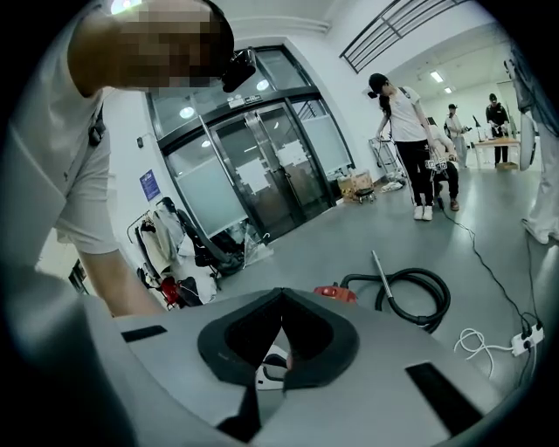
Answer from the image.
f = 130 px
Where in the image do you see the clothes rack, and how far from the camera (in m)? <165, 244>, 1.33m
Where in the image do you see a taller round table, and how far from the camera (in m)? Taller round table not found
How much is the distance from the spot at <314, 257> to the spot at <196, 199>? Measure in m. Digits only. 2.12
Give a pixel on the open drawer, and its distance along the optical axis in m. No open drawer visible
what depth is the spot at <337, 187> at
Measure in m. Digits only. 2.70
